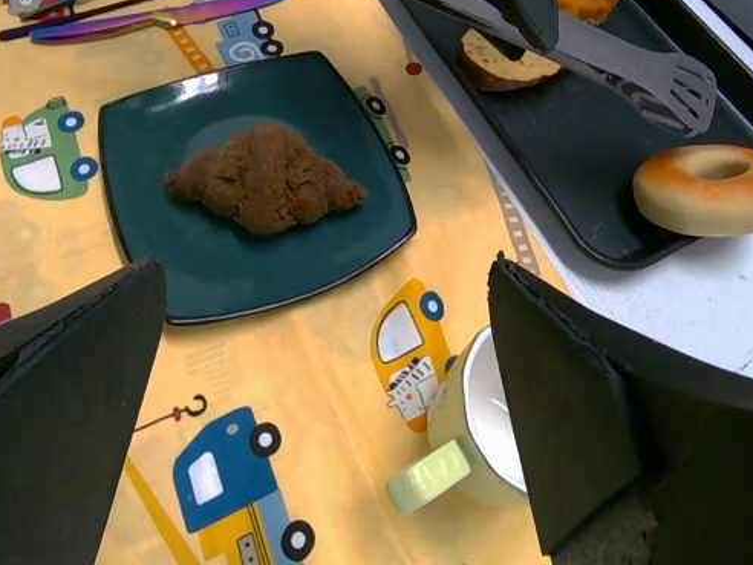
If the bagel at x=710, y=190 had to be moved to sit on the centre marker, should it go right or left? left
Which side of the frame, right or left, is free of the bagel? left
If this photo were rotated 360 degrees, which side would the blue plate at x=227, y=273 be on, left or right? left
